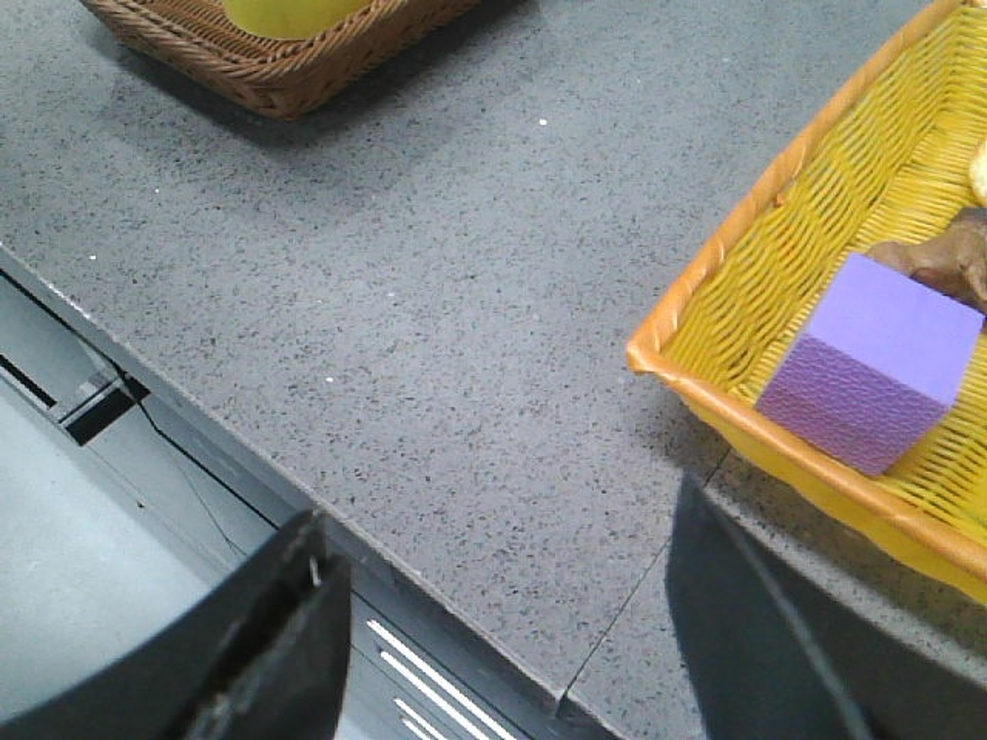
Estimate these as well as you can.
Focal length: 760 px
The purple sponge block at 872,370 left of the gripper?
Nope
how far from the yellow basket at 872,173 are the gripper tips right now
(in centimetres)
Approx. 42 cm
Would moving the gripper 10 cm in its pointing direction leave it still before the purple sponge block at 872,370?
Yep
